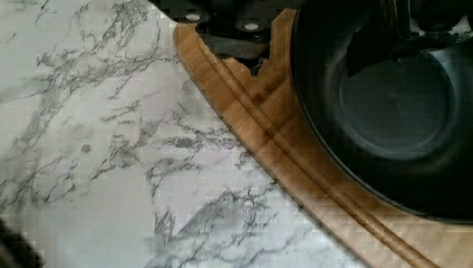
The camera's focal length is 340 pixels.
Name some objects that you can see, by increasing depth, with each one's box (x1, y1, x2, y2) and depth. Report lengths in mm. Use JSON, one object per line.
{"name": "black frying pan", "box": [291, 0, 473, 223], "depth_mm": 239}
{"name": "wooden cutting board", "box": [174, 10, 473, 268], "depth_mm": 240}

